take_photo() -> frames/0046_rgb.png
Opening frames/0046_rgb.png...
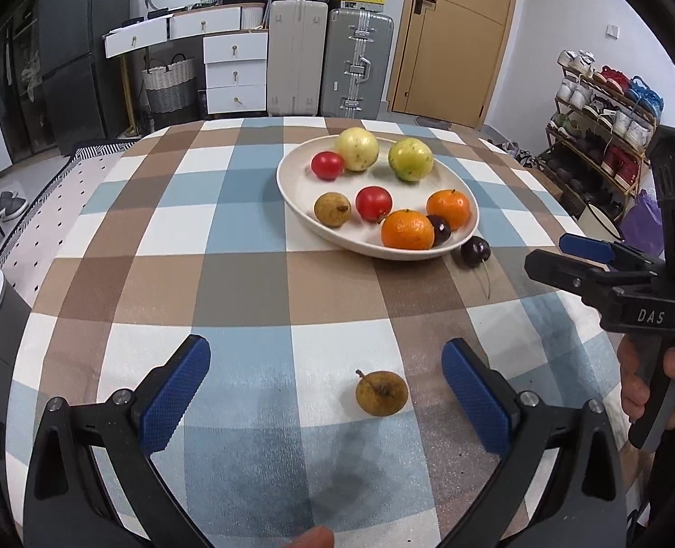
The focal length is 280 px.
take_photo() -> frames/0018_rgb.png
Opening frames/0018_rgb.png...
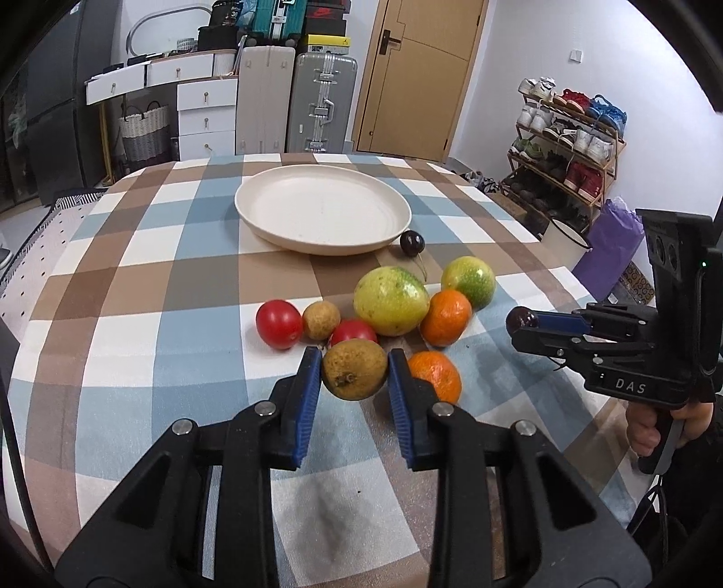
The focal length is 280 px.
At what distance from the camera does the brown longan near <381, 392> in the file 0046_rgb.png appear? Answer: 14.7 cm
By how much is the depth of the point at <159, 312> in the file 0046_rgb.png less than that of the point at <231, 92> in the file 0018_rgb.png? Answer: 117.5 cm
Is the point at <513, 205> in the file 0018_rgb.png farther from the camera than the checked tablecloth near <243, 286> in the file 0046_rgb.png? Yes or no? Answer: yes
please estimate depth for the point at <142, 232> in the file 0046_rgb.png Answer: 23.2 cm
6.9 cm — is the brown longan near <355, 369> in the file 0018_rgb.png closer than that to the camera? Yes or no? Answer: no
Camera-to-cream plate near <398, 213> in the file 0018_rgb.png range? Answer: 36.5 cm
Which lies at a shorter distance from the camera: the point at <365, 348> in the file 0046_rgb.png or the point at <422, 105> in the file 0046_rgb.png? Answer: the point at <365, 348> in the file 0046_rgb.png
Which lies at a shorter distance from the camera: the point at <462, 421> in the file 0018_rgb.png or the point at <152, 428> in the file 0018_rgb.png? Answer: the point at <462, 421> in the file 0018_rgb.png
